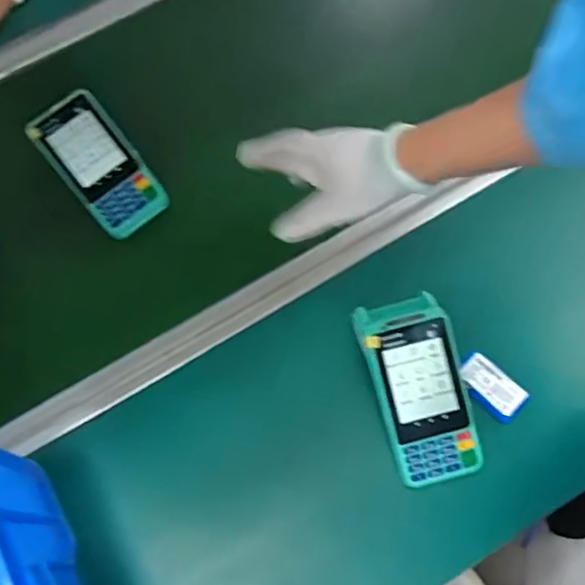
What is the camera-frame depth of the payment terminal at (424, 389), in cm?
51.4
